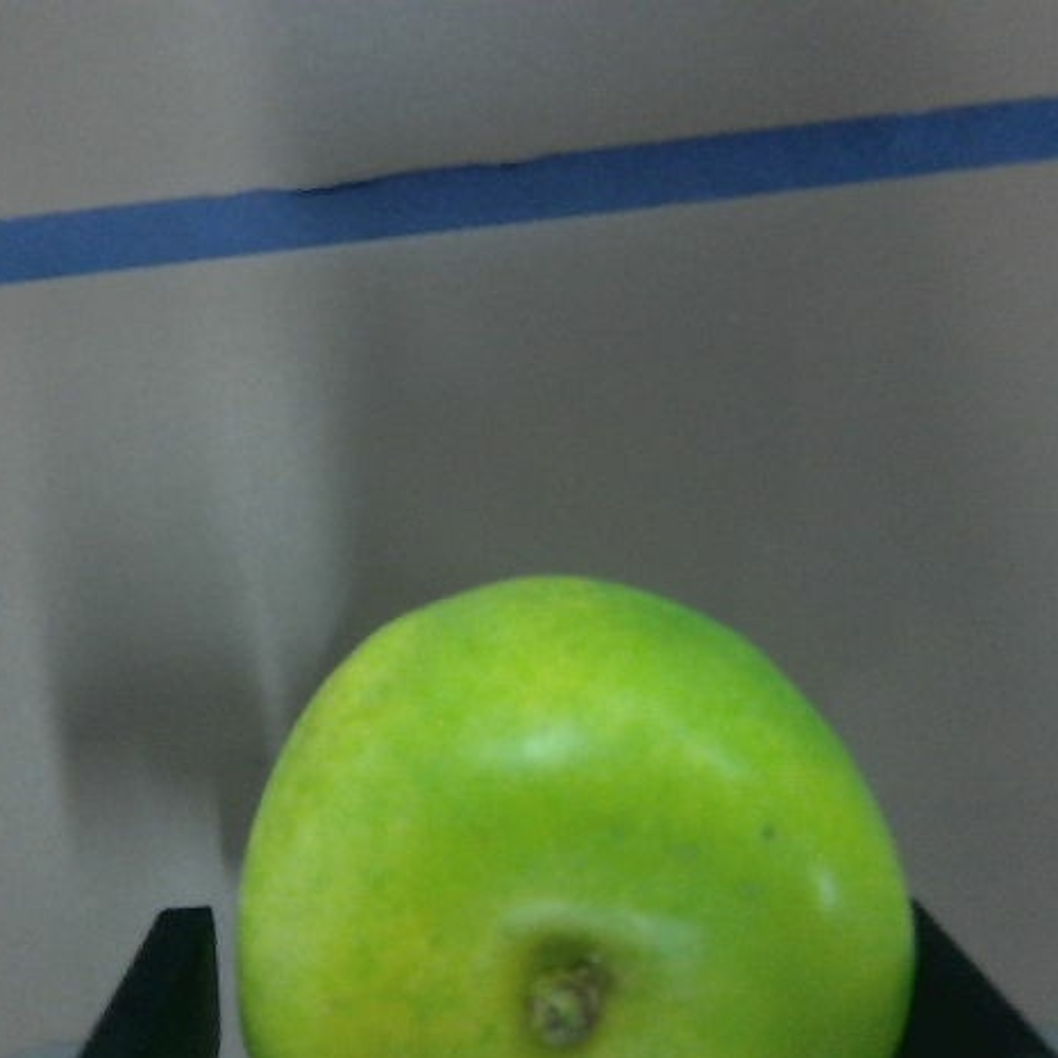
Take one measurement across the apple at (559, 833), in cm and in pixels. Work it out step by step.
Physical size: about 8.3 cm
Endpoints: (253, 833), (888, 833)
Size in pixels = 888 - 253 = 635 px
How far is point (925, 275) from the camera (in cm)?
16.4
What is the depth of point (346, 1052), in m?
0.122
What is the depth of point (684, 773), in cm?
12.4
